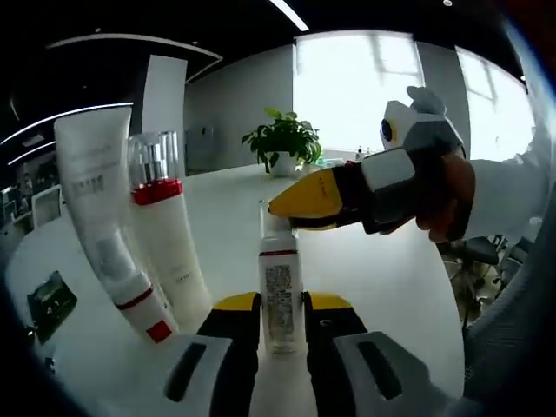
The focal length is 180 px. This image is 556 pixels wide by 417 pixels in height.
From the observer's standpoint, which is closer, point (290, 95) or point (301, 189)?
point (301, 189)

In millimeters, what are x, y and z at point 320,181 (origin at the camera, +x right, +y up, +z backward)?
(24, 17, -111)

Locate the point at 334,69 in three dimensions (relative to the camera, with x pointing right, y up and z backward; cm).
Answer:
(68.4, 181.2, -181.9)

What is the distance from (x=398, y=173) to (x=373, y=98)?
2.356 meters

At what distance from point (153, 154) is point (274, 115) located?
90.2 cm

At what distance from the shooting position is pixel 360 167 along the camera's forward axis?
10.5 cm

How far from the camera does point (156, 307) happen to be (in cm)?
7.7

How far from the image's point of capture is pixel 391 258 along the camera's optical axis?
0.763 ft

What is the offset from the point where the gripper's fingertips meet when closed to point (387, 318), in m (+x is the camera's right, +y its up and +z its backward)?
(0.107, -0.058, -0.011)

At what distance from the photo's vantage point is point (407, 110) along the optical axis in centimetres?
11.6

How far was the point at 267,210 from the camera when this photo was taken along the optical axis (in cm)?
12.7

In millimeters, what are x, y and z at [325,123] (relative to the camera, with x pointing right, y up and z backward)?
(557, 1083, -2118)

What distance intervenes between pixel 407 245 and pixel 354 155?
6.519 ft

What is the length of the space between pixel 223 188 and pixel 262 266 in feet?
1.964

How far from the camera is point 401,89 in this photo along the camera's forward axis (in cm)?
150.8

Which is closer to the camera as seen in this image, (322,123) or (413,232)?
(413,232)

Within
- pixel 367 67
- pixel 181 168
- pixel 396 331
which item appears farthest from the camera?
pixel 181 168

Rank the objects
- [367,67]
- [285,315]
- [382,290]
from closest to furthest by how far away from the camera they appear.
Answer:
[285,315], [382,290], [367,67]

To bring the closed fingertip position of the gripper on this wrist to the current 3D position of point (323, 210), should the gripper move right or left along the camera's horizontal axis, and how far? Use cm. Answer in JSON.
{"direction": "right", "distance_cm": 2.8}

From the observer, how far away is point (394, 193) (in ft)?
0.302

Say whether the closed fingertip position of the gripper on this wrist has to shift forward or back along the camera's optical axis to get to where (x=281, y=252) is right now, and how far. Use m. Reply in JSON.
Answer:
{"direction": "back", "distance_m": 0.018}

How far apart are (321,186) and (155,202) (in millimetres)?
109

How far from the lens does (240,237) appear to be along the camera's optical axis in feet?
1.000

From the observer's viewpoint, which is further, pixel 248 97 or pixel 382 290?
pixel 248 97

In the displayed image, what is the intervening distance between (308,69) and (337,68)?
0.403 metres

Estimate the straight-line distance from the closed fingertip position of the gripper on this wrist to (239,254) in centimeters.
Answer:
14.3

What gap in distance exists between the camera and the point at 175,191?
118 mm
